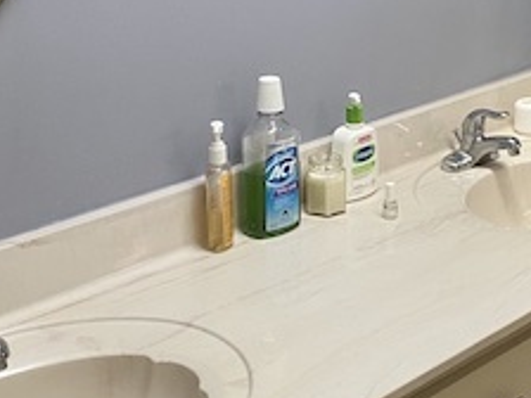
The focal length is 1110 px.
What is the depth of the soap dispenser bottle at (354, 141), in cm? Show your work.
Endpoints: (347, 97), (375, 191)
True size ~ 16.3 cm
Size in the image = sqrt((375 - 347)**2 + (191 - 97)**2) = 98 px
Depth = focal length * true size / size in the image = 1110 * 16.3 / 98 = 184.6 cm
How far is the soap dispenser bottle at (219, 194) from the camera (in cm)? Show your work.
Endpoints: (219, 120), (219, 252)
True size ~ 19.2 cm
Size in the image = 252 - 120 = 132 px
Depth = focal length * true size / size in the image = 1110 * 19.2 / 132 = 161.5 cm
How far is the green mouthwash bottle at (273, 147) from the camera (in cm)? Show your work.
Endpoints: (270, 75), (269, 238)
True size ~ 24.6 cm
Size in the image = sqrt((270 - 269)**2 + (238 - 75)**2) = 163 px
Depth = focal length * true size / size in the image = 1110 * 24.6 / 163 = 167.5 cm
